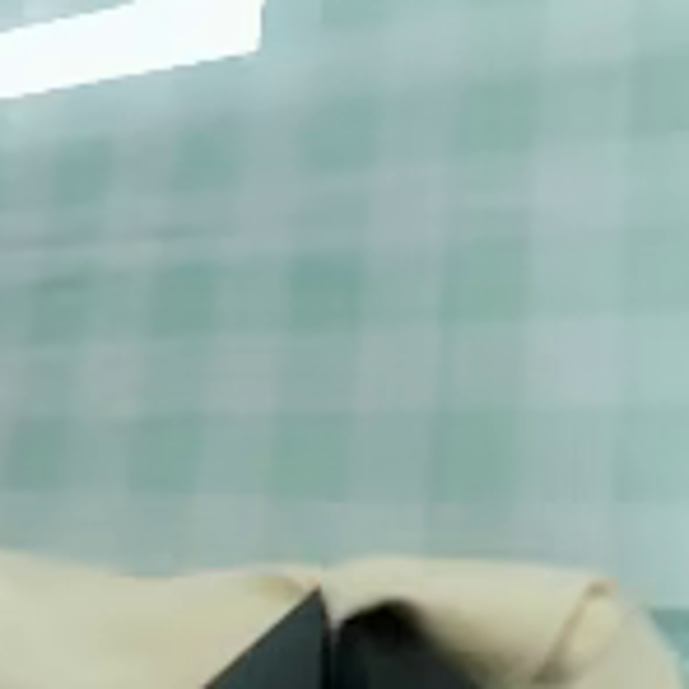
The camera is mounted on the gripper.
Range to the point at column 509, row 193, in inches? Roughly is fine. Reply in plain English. Somewhere near 19 in.
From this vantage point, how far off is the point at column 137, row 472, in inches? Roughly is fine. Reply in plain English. 20 in or so.
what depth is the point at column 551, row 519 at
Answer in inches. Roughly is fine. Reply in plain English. I'd estimate 17 in.
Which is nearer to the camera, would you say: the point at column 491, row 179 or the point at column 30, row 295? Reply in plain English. The point at column 491, row 179 is closest.
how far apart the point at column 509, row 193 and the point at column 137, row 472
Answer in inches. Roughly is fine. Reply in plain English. Roughly 9 in.
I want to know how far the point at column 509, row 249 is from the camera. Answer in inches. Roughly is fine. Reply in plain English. 18 in.
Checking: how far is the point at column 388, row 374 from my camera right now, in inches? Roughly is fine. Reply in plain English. Looks like 19 in.
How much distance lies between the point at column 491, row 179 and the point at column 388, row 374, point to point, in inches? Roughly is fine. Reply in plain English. Estimated: 4 in.
